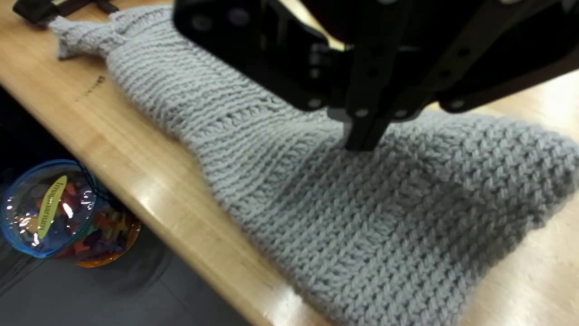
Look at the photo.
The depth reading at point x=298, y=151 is 161 mm.
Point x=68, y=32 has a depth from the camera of 234 mm.
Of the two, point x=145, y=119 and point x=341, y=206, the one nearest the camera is point x=341, y=206.
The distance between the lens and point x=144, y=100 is 202 mm.
